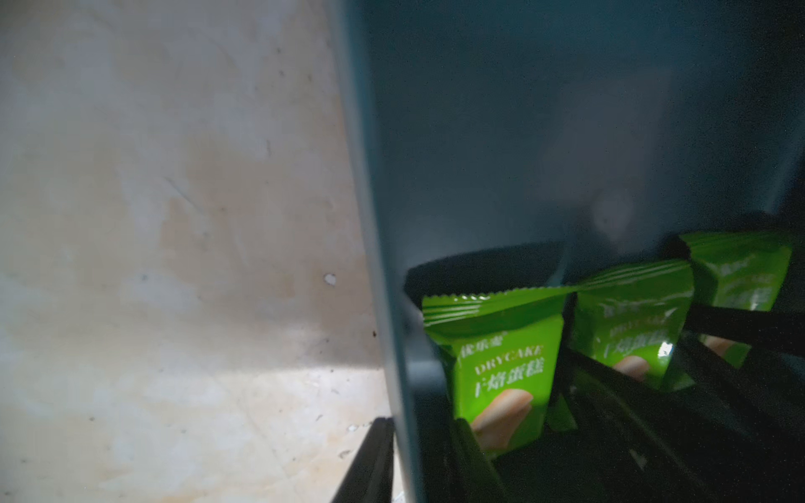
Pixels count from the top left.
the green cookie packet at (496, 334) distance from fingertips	4.3 cm
